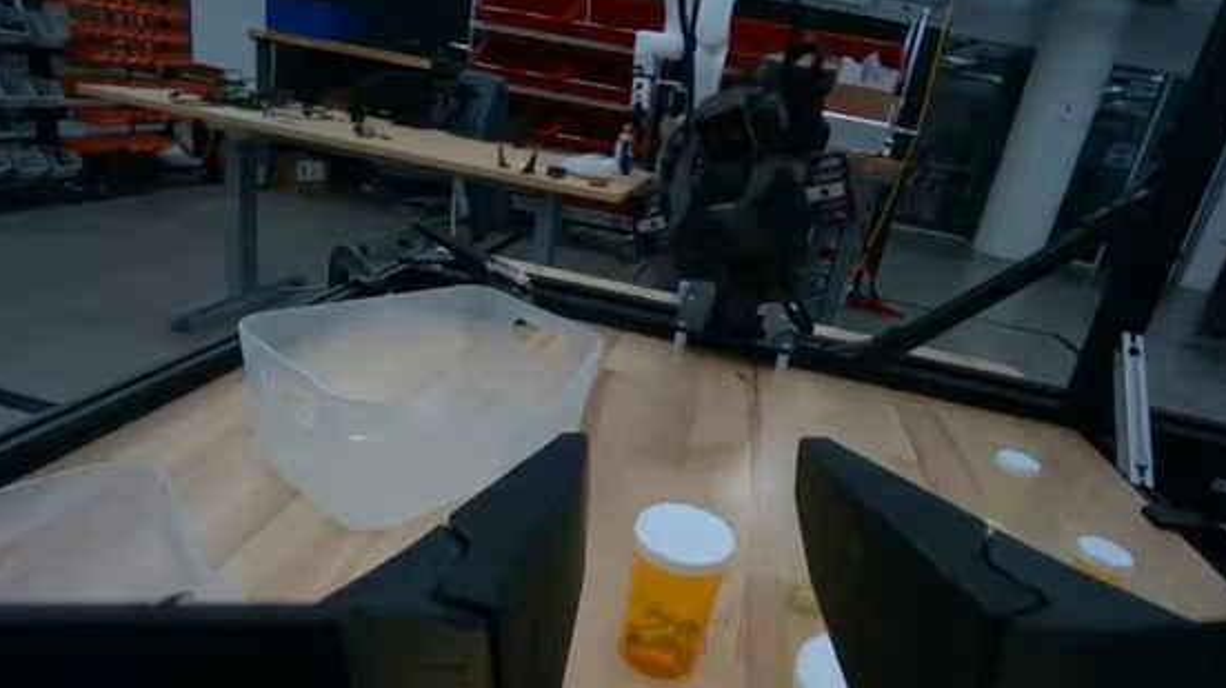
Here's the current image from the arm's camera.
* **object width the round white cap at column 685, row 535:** 4.4 cm
